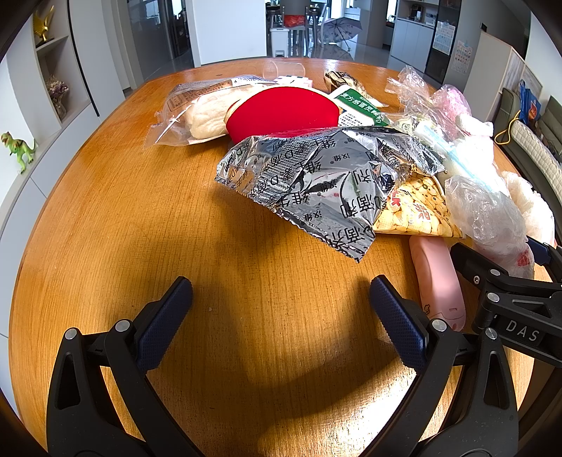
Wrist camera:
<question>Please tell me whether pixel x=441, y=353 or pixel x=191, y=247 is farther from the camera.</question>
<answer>pixel x=191, y=247</answer>
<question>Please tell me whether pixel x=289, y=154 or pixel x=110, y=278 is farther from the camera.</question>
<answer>pixel x=110, y=278</answer>
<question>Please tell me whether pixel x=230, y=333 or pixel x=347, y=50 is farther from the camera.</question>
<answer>pixel x=347, y=50</answer>
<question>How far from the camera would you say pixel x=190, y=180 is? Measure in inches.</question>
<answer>about 6.7 inches</answer>
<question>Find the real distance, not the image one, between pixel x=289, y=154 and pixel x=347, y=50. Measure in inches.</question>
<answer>about 164.3 inches</answer>
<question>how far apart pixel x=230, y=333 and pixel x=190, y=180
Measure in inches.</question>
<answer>about 5.0 inches</answer>
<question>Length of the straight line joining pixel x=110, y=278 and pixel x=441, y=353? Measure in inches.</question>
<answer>about 7.6 inches</answer>
